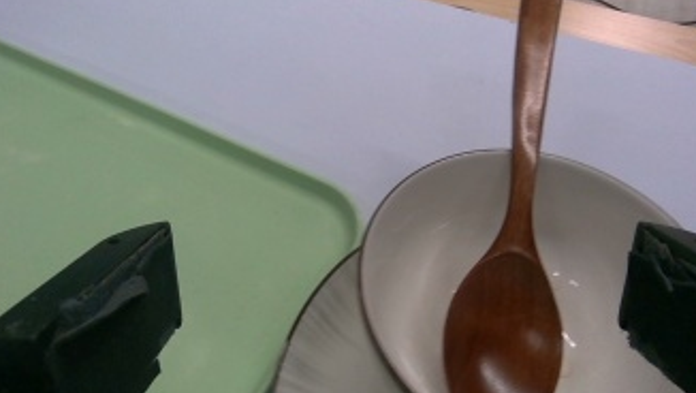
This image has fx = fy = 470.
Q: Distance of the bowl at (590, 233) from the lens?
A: 0.182 m.
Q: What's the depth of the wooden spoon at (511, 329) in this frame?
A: 0.163 m.
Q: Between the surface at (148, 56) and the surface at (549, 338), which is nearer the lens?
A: The surface at (549, 338).
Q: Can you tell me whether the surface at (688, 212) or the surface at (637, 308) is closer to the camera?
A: The surface at (637, 308).
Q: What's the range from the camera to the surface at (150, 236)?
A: 0.082 m.
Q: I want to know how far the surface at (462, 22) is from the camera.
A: 0.375 m.
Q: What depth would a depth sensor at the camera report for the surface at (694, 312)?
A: 0.071 m.
